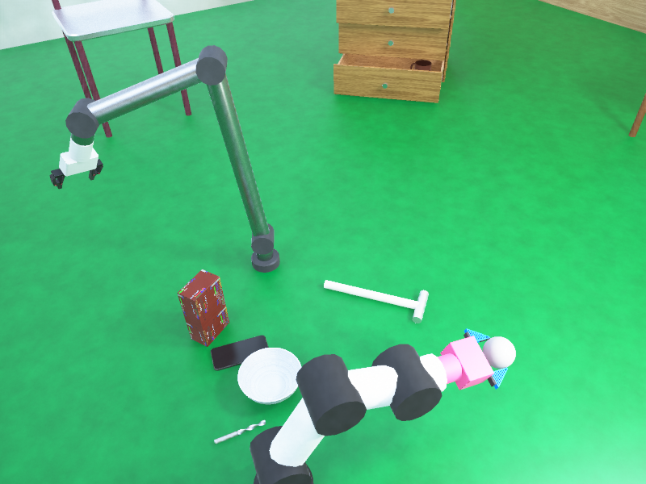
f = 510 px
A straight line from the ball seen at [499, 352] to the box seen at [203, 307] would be 0.74 m long.
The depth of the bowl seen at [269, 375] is 1.35 m.
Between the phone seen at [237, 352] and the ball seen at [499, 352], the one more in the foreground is the ball.
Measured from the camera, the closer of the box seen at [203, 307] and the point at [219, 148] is the box seen at [203, 307].
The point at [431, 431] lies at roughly 1.22 m from the camera.
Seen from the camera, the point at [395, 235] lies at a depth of 1.77 m.
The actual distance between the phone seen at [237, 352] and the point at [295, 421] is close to 0.48 m.
